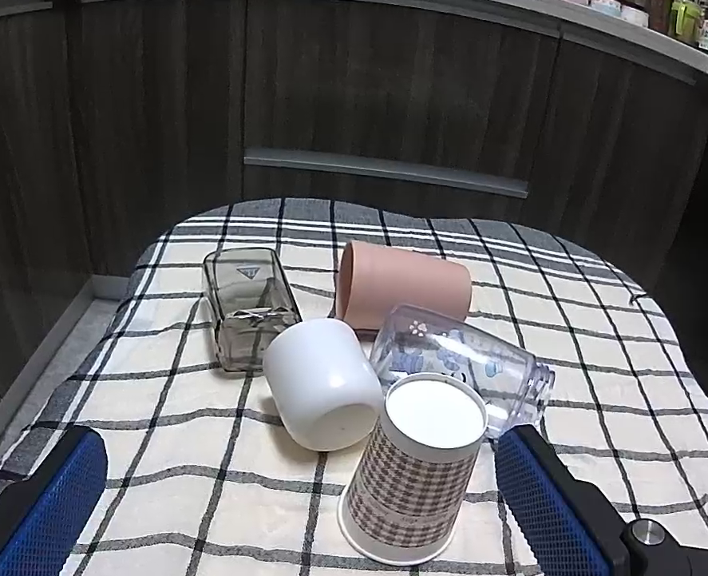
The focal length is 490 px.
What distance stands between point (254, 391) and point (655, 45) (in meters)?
0.98

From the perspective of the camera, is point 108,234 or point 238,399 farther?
point 108,234

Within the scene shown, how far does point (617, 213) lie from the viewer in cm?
98.7

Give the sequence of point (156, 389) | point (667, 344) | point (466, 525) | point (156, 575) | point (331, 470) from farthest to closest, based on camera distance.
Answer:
point (667, 344)
point (156, 389)
point (331, 470)
point (466, 525)
point (156, 575)

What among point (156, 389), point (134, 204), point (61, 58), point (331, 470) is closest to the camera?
point (331, 470)

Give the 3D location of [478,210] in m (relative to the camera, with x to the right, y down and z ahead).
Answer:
(0.262, -0.161, 0.997)

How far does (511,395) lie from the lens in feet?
0.98

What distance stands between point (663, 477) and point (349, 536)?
253 millimetres

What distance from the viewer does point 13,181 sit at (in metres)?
0.71

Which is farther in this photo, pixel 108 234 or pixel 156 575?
pixel 108 234

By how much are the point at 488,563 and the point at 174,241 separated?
1.425ft

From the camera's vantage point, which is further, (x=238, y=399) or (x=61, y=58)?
(x=61, y=58)

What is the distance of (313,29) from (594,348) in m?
0.71

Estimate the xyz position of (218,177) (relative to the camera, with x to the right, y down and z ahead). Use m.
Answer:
(-0.276, -0.228, 0.965)

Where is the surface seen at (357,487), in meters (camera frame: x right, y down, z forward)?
(0.004, 0.106, 0.246)

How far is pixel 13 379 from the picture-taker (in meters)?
0.76

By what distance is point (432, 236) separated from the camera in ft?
1.93

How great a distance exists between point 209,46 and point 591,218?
0.87 m

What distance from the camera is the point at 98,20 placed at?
0.76 metres

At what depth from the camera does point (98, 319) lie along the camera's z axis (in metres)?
1.08

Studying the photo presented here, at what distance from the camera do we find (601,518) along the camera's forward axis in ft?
0.24

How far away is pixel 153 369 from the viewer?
344mm

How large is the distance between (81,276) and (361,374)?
0.98 metres
